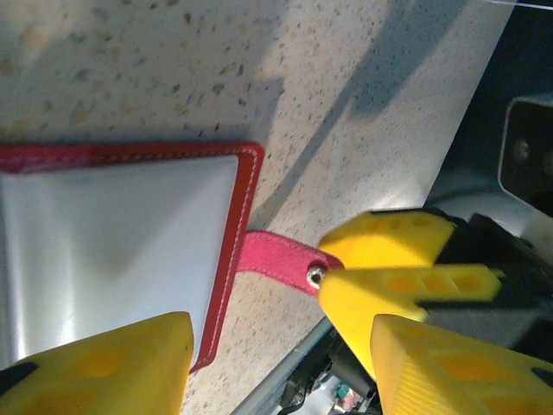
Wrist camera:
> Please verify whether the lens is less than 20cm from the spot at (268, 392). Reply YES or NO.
NO
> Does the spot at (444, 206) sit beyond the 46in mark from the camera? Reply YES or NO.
NO
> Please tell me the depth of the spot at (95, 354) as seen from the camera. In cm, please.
Depth: 6.9cm.
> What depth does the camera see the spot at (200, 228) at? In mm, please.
Looks like 110mm.
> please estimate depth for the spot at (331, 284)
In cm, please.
Depth: 12.8cm.
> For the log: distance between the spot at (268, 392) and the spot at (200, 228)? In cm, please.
Looks like 24.4cm.
